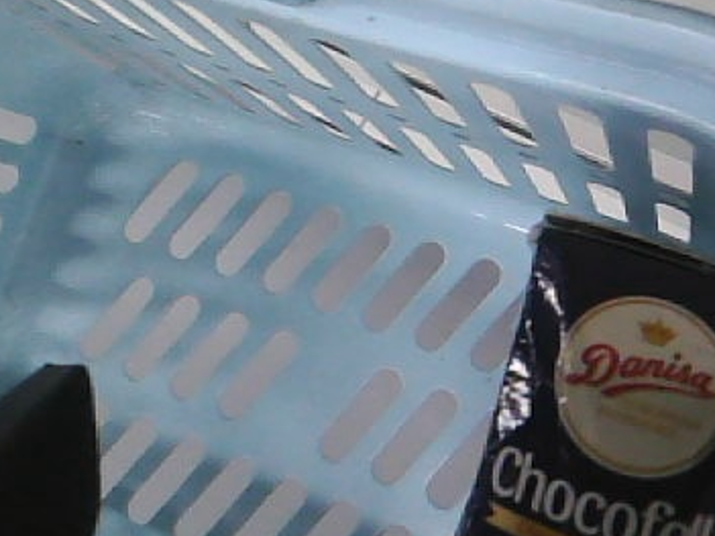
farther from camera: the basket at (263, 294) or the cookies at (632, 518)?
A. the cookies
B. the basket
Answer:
B
